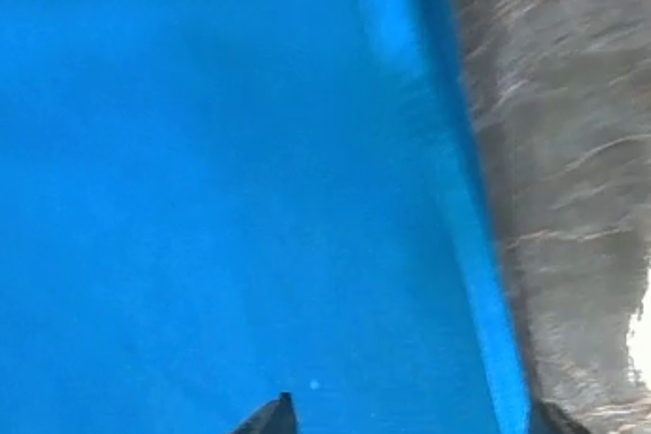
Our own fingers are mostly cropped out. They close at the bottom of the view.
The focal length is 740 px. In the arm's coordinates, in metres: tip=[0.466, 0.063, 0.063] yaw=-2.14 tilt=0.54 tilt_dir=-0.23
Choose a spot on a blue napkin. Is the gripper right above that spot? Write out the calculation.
Blue napkin: at (148, 186)
Going straight down, the gripper lands at: (448, 332)
Offset right in the image ≈ -0.081 m
Offset up in the image ≈ 0.035 m
Image right, in the arm's axes = (cos(yaw), sin(yaw)) = (cos(-2.14), sin(-2.14)) = (-0.539, -0.842)
Image up, in the arm's axes = (-sin(yaw), cos(yaw)) = (0.842, -0.539)
Move = offset right × image right + offset up × image up = -0.081 × (-0.539, -0.842) + 0.035 × (0.842, -0.539) = (0.073, 0.049) m
Target = tip + move = (0.466, 0.063) + (0.073, 0.049) = (0.539, 0.112) m
Distance to move = √(0.073² + 0.049²) = 0.088 m
Lined up (within 0.02 m)? 0.088 ≥ 0.02, so no
